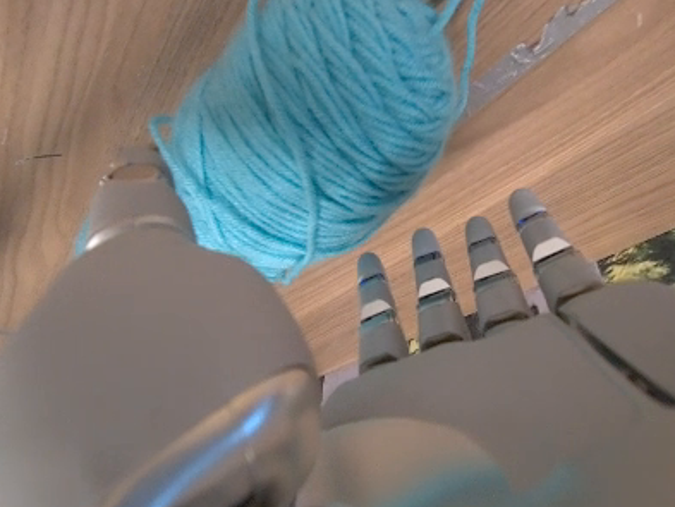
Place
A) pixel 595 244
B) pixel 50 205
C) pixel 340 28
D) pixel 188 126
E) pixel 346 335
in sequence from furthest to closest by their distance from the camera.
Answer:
pixel 346 335 → pixel 595 244 → pixel 50 205 → pixel 188 126 → pixel 340 28

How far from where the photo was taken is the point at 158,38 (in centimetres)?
21.5

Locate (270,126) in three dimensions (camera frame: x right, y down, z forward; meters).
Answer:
(-0.026, -0.046, 0.153)

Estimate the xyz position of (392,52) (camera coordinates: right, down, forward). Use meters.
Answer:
(0.021, -0.068, 0.138)

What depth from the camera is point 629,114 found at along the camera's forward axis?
0.788 ft

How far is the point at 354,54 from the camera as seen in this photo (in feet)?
0.457

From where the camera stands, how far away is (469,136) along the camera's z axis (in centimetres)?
26.0

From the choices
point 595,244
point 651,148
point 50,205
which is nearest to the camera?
point 651,148

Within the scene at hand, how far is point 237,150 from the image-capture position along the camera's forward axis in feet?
0.530

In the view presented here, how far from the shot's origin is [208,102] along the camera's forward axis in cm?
16.4

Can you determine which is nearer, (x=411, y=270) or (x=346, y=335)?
(x=411, y=270)

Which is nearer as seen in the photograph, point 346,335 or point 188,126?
point 188,126

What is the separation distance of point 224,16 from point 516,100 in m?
0.178

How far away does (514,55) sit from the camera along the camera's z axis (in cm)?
21.2

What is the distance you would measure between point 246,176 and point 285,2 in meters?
0.063

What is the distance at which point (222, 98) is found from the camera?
0.525 ft

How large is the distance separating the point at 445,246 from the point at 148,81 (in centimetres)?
26.9

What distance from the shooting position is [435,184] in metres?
0.299

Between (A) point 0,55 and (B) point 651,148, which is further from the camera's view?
(B) point 651,148

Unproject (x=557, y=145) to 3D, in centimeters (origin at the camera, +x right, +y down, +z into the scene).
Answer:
(16.1, -7.3, 26.4)

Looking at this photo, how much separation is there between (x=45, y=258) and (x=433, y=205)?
367 mm

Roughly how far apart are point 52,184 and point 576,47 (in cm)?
37.0

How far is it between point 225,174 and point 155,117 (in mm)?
121
